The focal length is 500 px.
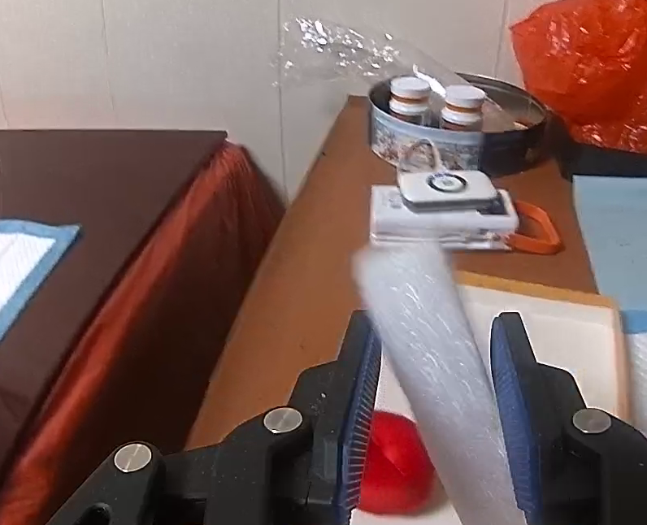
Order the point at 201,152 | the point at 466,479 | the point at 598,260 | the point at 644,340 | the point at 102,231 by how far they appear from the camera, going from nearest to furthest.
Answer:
the point at 466,479
the point at 644,340
the point at 598,260
the point at 102,231
the point at 201,152

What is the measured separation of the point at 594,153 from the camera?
56.6 cm

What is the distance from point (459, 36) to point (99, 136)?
28.74 inches

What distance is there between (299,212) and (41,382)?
349 millimetres

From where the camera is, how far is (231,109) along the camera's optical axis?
3.036ft

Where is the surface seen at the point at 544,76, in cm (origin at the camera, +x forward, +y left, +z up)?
(58.9, -29.0, 24.9)

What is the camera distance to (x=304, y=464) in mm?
78

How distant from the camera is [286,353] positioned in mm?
401

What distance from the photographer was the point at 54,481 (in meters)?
0.412

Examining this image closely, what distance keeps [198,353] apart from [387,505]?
0.542 metres

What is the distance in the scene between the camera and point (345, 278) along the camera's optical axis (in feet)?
1.550

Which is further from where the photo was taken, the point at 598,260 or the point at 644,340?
the point at 598,260

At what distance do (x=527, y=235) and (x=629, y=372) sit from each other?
0.660 feet

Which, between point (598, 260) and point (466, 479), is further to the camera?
point (598, 260)

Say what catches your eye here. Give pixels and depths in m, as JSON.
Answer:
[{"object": "biscuit tin", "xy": [456, 140], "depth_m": 0.581}, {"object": "wooden desk", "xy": [310, 264], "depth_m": 0.488}, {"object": "orange plastic bag", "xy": [627, 85], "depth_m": 0.523}]

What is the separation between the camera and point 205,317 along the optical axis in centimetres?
78.3

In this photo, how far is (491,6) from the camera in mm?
707

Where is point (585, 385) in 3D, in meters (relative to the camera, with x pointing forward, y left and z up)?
(0.345, -0.199, -0.102)
